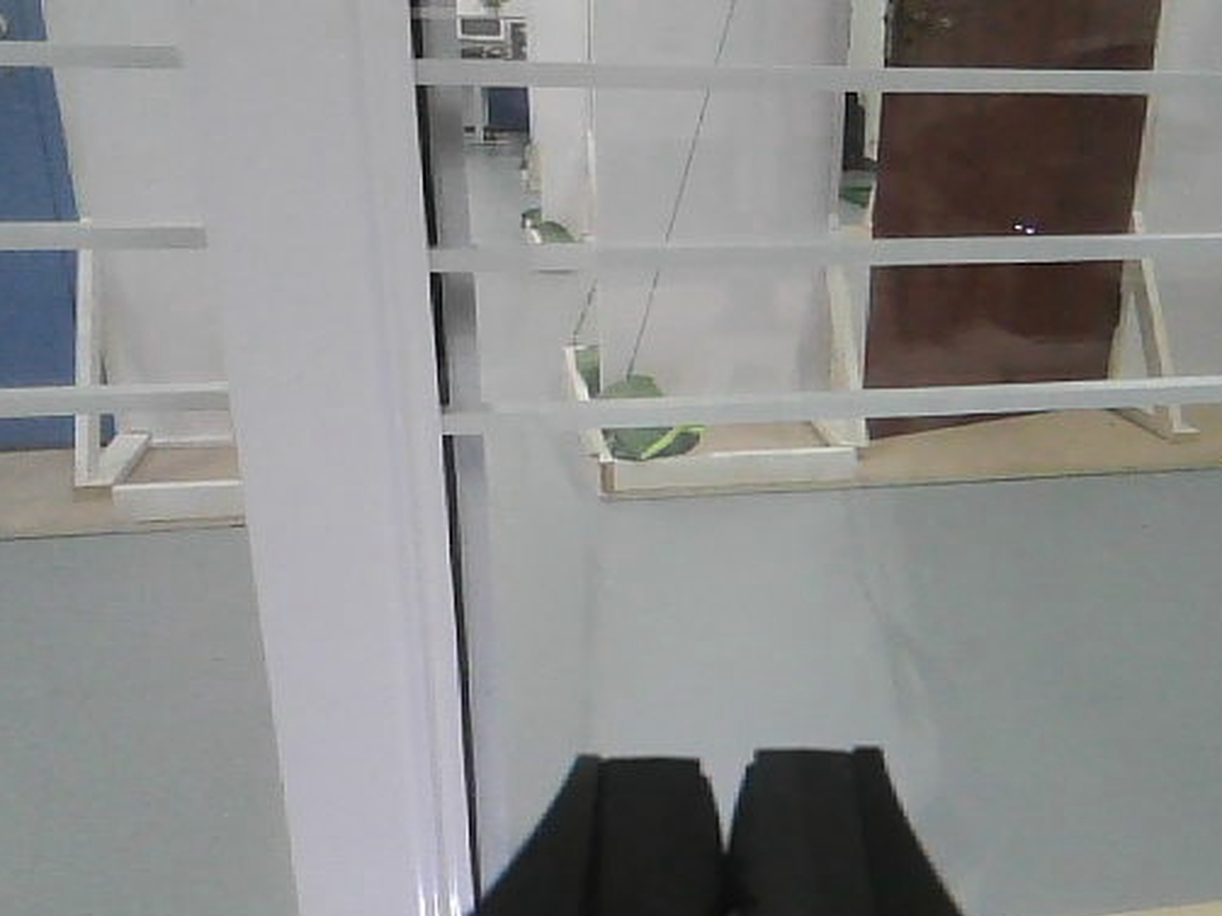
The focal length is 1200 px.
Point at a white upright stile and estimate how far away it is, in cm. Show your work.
Location: (343, 487)
Edges: (245, 519), (446, 503)
Apparent size = sqrt((446 - 245)^2 + (519 - 503)^2) = 202 px
True size ≈ 8.1 cm
Depth = focal length * true size / apparent size = 1200 * 8.1 / 202 = 48.1 cm
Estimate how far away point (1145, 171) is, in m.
0.509
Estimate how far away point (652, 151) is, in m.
0.474
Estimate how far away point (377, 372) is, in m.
0.476
